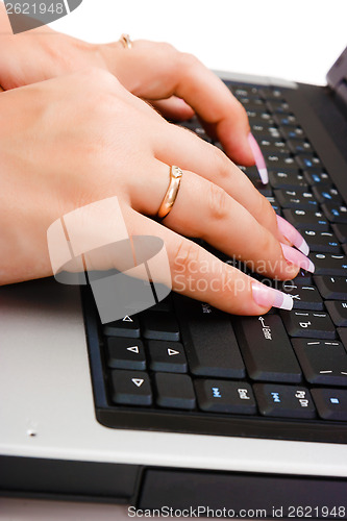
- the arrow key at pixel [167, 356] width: 0.5 in
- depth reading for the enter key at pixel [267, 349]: 12.2 in
